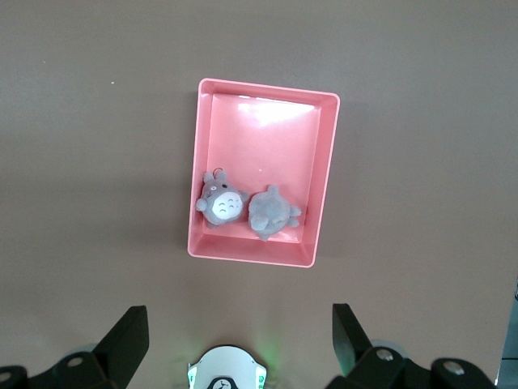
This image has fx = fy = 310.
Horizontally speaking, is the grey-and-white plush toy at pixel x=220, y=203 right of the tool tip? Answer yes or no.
No.

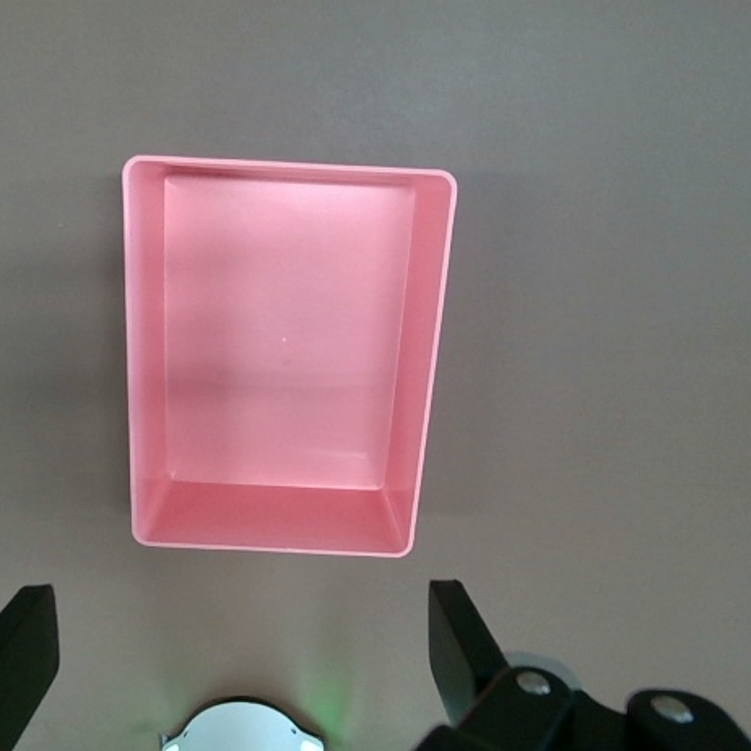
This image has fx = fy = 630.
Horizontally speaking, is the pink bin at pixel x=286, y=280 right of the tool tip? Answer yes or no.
Yes.

